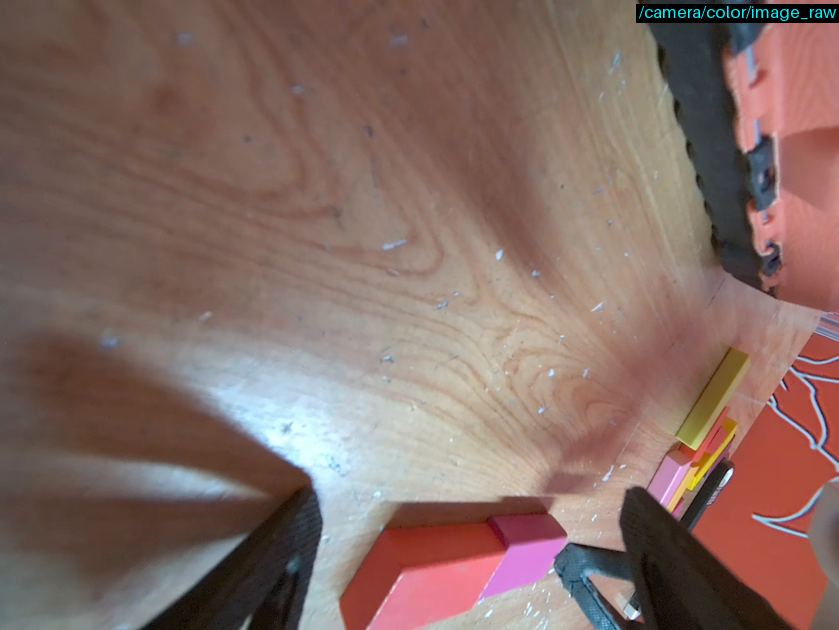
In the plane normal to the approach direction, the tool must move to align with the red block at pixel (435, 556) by 10 mm left and 40 mm down.
